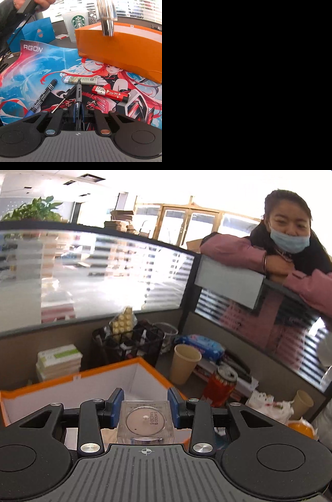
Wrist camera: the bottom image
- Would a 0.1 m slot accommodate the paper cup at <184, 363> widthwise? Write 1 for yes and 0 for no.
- 1
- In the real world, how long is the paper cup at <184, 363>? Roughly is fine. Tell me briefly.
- Roughly 0.11 m at its longest.
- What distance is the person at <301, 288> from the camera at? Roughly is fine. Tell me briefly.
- It's about 0.40 m away.
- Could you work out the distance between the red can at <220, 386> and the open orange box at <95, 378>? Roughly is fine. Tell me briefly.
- My estimate is 0.27 m.
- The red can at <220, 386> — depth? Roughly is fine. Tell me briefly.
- Around 0.40 m.
